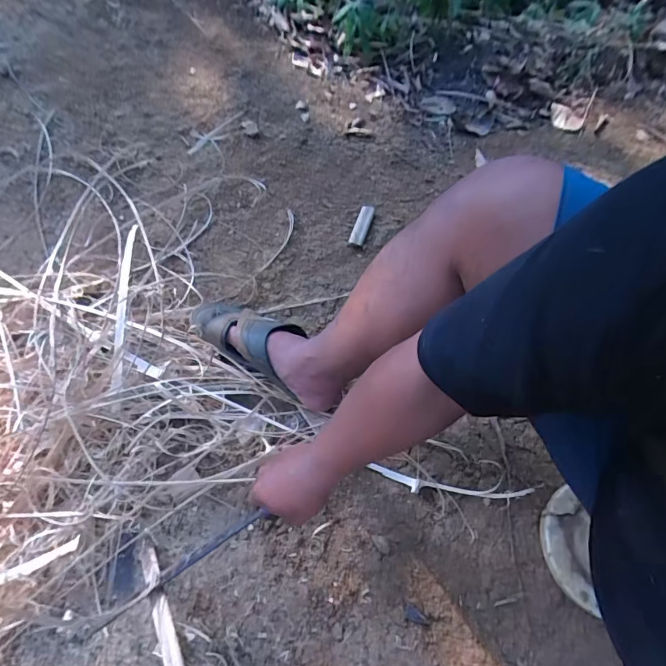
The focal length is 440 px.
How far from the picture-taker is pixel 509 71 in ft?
4.282

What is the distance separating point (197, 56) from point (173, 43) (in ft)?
0.318

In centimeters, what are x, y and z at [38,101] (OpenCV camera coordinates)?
(-70.9, -55.7, 105.8)

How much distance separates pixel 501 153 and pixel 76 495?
3.931ft

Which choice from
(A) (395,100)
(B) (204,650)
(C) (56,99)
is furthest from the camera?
(A) (395,100)

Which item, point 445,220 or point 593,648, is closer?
point 445,220

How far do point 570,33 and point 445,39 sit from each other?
0.402 metres

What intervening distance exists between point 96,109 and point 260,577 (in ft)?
3.543

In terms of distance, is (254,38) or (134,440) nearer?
(134,440)

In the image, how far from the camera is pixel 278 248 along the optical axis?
89.0cm

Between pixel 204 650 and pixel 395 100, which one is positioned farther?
pixel 395 100

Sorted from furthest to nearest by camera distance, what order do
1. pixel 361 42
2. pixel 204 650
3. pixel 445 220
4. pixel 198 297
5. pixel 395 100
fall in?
pixel 361 42, pixel 395 100, pixel 198 297, pixel 204 650, pixel 445 220

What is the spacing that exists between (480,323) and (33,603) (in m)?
0.694

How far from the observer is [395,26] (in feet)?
4.570

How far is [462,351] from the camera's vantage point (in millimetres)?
321

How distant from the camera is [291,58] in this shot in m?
1.325

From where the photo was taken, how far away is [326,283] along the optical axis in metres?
0.857

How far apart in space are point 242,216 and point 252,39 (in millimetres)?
746

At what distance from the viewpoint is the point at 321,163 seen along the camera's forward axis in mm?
1024

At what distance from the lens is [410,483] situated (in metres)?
0.703

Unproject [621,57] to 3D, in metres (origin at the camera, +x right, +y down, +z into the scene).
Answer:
(0.890, -0.849, 1.354)

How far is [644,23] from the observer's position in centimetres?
142.4

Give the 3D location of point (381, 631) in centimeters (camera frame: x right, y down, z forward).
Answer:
(6.9, 42.6, 62.3)
